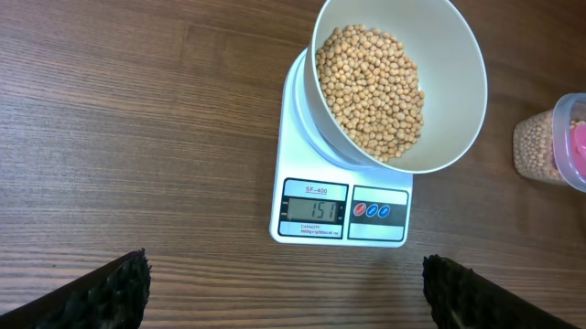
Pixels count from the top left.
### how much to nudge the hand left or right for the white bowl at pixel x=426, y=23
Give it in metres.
right: 0.123 metres

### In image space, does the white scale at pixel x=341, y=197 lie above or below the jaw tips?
above

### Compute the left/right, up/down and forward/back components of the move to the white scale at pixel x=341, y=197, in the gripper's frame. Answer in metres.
right: 0.046 metres, down: 0.087 metres, forward: 0.181 metres

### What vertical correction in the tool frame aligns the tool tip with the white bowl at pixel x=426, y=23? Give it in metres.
up: 0.070 metres

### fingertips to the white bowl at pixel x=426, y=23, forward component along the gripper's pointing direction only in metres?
about 0.237 metres

